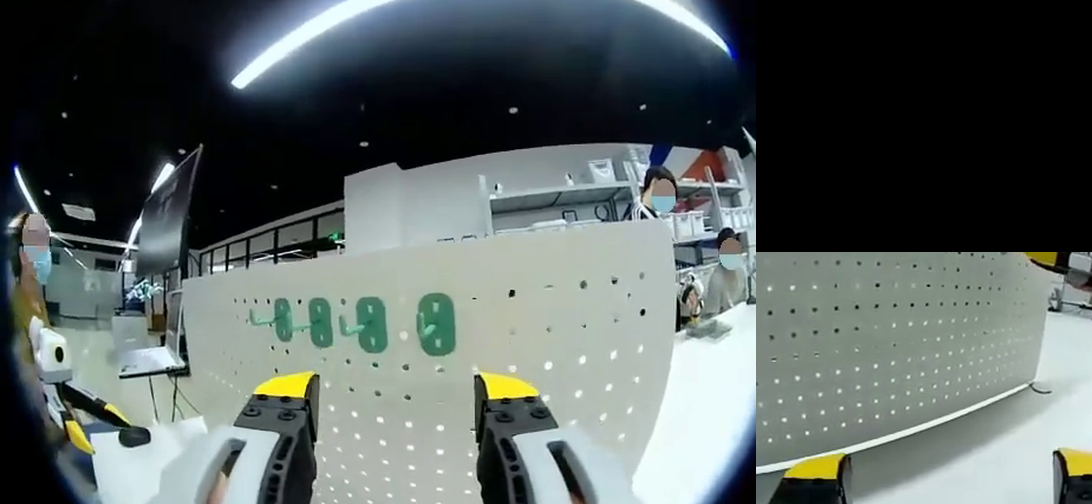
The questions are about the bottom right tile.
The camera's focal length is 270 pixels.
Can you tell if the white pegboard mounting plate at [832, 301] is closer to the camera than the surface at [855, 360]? yes
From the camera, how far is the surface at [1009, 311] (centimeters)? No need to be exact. 47
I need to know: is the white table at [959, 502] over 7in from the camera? yes
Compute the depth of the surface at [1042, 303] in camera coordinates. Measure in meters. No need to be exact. 0.53
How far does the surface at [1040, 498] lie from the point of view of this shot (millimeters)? 291
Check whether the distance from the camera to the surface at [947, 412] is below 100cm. yes
